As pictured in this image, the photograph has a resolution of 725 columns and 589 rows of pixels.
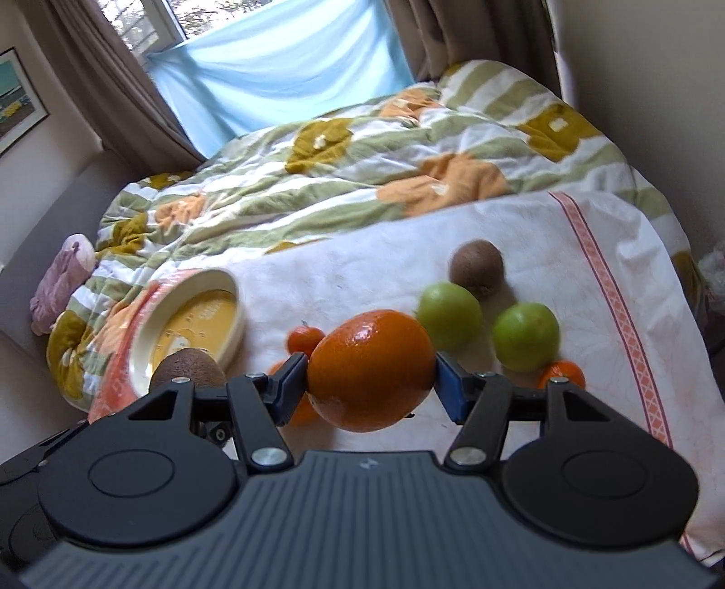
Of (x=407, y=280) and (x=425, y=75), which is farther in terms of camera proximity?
(x=425, y=75)

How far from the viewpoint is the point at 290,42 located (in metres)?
1.199

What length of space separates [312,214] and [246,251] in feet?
0.669

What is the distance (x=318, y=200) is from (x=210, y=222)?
0.362 m

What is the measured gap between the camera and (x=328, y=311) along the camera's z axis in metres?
0.350

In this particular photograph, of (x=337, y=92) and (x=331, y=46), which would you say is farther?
(x=337, y=92)

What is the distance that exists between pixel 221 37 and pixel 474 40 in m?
1.093

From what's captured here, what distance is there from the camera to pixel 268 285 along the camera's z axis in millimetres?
411

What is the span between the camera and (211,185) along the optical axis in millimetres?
1103

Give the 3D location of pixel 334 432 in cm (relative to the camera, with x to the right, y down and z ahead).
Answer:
(-2.7, 12.8, 26.0)

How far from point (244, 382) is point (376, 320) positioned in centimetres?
5.3

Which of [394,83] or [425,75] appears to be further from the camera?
[394,83]

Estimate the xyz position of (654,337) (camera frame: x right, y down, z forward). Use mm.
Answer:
(236, 48, 198)

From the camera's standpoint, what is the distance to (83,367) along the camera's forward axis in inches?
29.59

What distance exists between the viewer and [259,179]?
1023mm

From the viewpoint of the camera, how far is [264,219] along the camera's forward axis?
0.890 m

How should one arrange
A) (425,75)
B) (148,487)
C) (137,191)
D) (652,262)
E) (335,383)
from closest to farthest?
1. (148,487)
2. (335,383)
3. (652,262)
4. (425,75)
5. (137,191)

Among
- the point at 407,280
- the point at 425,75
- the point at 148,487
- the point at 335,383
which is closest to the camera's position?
the point at 148,487

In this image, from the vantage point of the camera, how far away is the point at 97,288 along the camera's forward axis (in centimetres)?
89.3

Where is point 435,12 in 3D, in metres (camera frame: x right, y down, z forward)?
(0.232, -0.894, 0.853)

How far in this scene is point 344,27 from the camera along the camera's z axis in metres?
1.156

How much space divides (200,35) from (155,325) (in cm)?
146.2

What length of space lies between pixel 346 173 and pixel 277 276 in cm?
52.8
